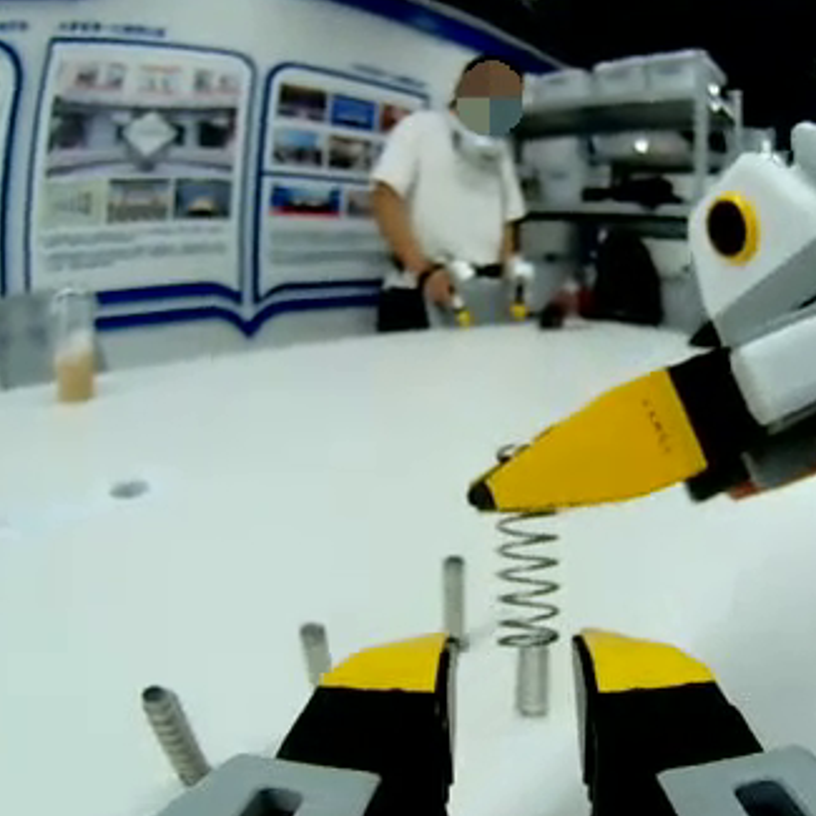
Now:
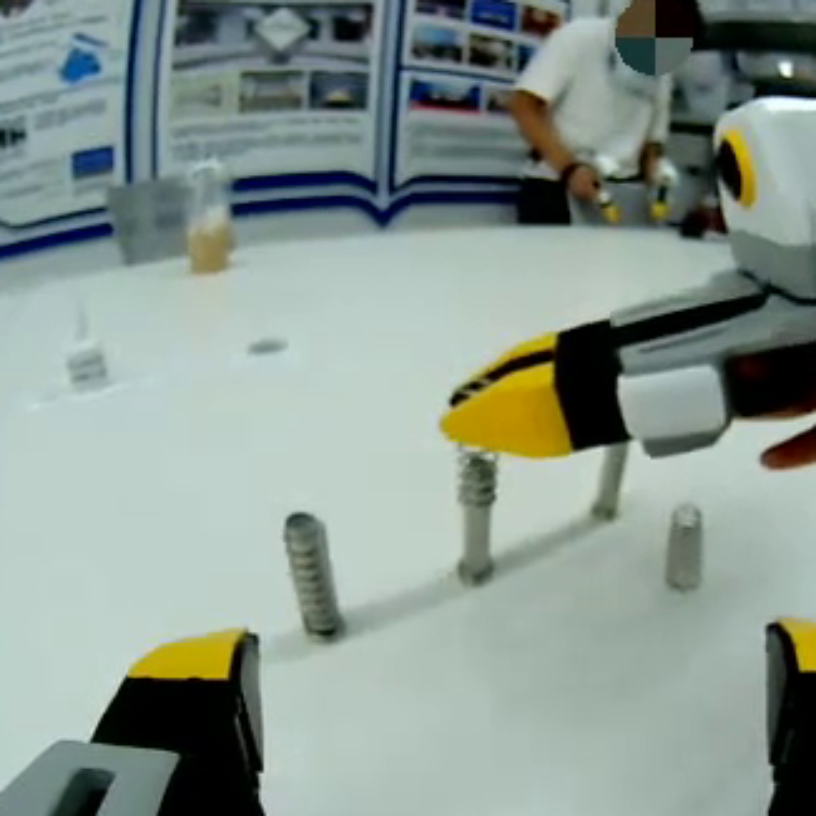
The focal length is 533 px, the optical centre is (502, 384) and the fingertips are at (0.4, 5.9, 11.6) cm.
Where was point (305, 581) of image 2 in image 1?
[170, 744]
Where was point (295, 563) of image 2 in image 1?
[158, 731]
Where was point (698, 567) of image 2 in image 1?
[545, 693]
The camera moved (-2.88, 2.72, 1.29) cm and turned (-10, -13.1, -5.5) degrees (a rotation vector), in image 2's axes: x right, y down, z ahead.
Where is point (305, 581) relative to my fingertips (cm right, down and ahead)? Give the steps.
In image 1: (170, 744)
Lens distortion: too large to triangulate
Depth by eye ≈ 17.2 cm
Right of the camera ≈ -7.1 cm
Down from the camera ≈ 7.0 cm
From the fingertips = (right, down, depth) − fingertips = (-7.1, 7.0, 17.2) − (0.4, 5.9, 11.6) = (-7.5, 1.1, 5.6) cm
If I closed now, would that point be between the fingertips? no
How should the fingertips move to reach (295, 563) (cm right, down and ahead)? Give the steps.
In image 1: (158, 731)
Lens distortion: too large to triangulate
Depth by eye ≈ 16.9 cm
Right of the camera ≈ -7.3 cm
Down from the camera ≈ 6.3 cm
From the fingertips = (right, down, depth) − fingertips = (-7.3, 6.3, 16.9) − (0.4, 5.9, 11.6) = (-7.7, 0.4, 5.3) cm
If I closed now, would that point be between the fingertips? no
